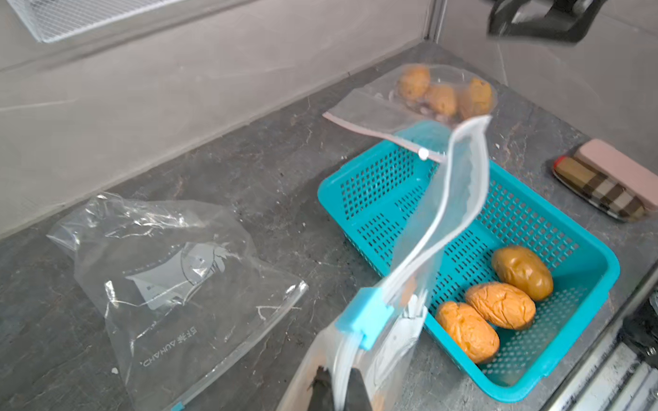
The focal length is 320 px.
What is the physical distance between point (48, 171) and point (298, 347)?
1.748 ft

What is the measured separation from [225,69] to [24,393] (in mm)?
579

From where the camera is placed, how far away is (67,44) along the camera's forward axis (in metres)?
0.50

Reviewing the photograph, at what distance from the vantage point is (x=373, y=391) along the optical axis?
0.10 metres

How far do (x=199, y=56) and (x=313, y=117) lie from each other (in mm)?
252

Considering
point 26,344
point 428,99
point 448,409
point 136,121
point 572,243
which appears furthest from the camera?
point 428,99

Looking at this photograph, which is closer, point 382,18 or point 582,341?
point 582,341

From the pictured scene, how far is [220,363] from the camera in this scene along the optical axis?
44.5 centimetres

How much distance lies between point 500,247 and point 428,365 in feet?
0.75

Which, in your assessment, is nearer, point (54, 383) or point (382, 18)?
point (54, 383)

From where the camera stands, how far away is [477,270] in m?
0.51

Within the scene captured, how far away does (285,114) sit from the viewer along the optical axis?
0.75 meters

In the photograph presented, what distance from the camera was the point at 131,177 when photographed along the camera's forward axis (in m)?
0.66

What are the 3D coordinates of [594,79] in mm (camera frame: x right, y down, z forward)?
(586, -259, 685)

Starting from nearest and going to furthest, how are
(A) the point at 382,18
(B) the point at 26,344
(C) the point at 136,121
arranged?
(B) the point at 26,344 < (C) the point at 136,121 < (A) the point at 382,18

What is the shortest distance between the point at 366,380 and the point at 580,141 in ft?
2.65

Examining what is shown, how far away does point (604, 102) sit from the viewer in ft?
2.25

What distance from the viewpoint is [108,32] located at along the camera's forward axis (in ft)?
1.71

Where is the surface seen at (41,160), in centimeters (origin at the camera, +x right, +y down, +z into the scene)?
(-49.5, -7.3, 57.0)

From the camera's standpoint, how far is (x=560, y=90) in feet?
2.46

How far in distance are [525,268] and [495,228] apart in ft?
0.30

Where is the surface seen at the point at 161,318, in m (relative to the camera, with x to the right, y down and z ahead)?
(-0.247, 0.156, 0.480)

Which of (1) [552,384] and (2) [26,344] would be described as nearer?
(1) [552,384]
